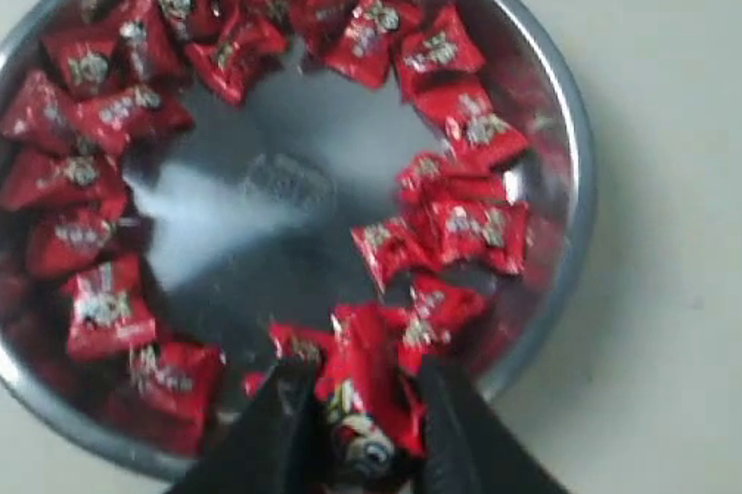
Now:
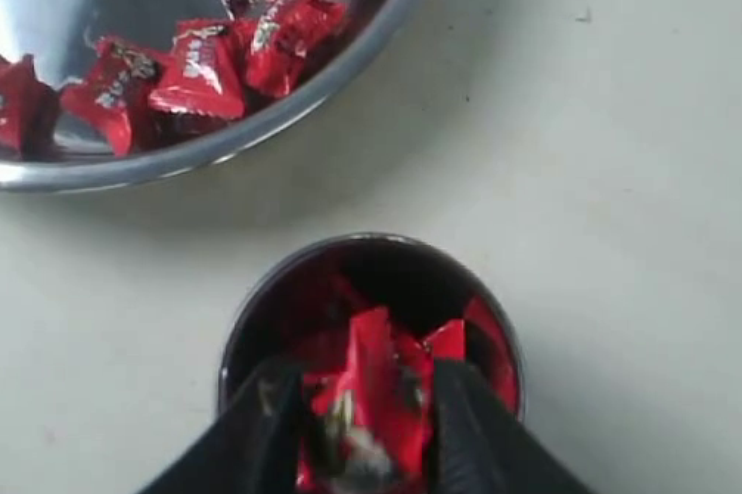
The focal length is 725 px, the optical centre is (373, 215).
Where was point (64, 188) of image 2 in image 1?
out of view
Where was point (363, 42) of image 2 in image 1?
[513, 366]
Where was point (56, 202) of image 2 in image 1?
hidden
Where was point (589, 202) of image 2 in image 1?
[706, 493]
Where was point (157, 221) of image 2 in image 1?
hidden
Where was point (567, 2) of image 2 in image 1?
[680, 293]
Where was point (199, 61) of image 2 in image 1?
hidden
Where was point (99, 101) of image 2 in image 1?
hidden
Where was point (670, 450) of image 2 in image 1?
out of view
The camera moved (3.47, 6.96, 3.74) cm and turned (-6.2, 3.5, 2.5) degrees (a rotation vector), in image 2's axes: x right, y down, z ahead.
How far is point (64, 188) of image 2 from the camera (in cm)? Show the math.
Match in image 1: out of view, so can't triangulate
Depth by eye: about 18.9 cm
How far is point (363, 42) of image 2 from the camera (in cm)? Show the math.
Match in image 1: (513, 366)
Lens distortion: small
With the camera's turn undone = (513, 366) rotated by (6.2, -3.5, -2.5) degrees = (470, 279)
Disparity in y = 279 - 42 = 237 px
Pixels from centre = 279 - 215 = 64 px
Depth = (focal length * move down - pixels from centre * move ahead) / disparity = (725 * 6.96 - 64 * 3.74) / 237 = (5046 - 239.36) / 237 = 4806.64 / 237 = 20.3 cm
